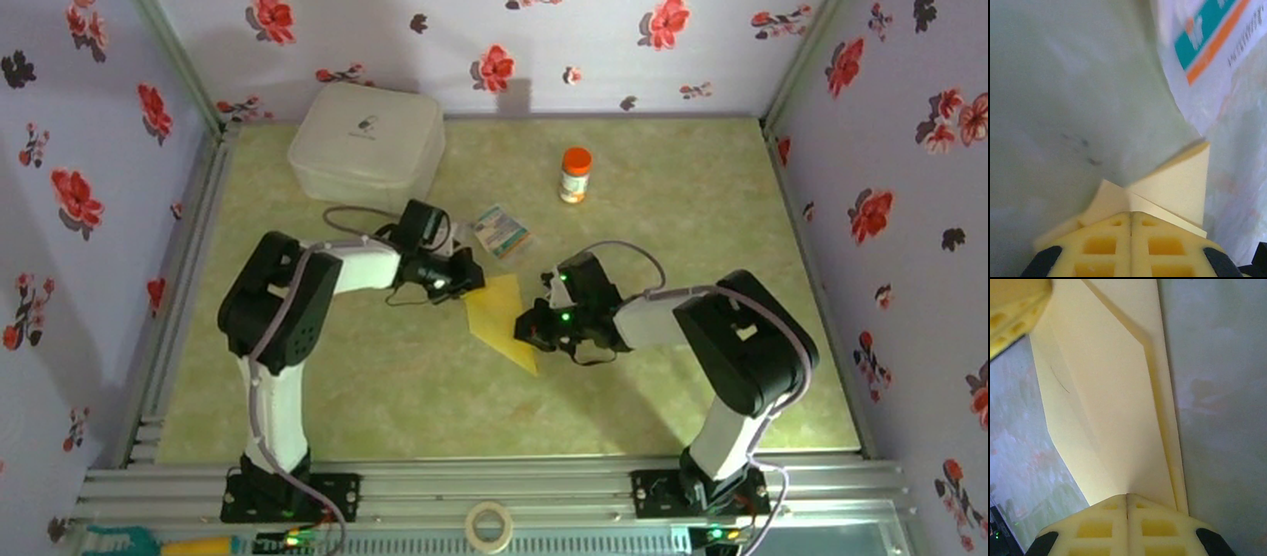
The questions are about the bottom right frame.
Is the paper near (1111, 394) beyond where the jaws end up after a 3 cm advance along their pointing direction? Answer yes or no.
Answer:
No
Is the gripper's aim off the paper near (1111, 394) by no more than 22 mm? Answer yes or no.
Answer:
No
